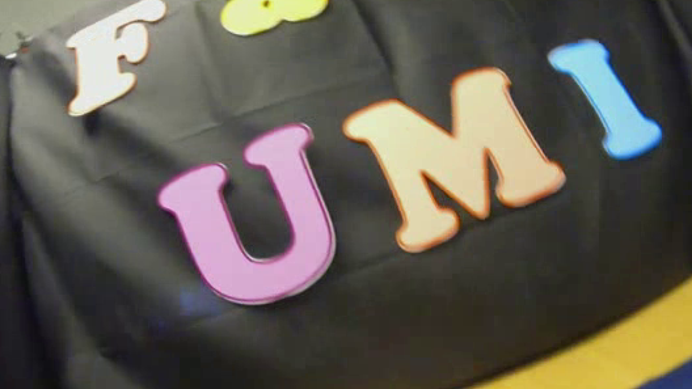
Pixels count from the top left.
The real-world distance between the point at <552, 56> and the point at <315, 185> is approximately 581 millimetres.
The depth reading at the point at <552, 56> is 767 millimetres.
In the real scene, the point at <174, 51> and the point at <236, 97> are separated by 216 millimetres, point to point.
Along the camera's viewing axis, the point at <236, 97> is 785 millimetres out.
